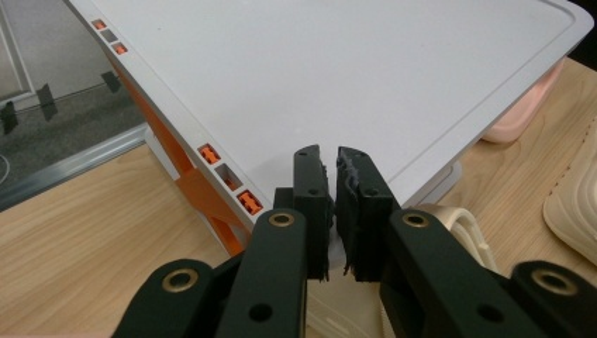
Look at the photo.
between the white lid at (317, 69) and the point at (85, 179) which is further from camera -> point at (85, 179)
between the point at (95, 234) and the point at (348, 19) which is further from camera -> point at (95, 234)
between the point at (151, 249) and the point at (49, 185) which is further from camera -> point at (49, 185)
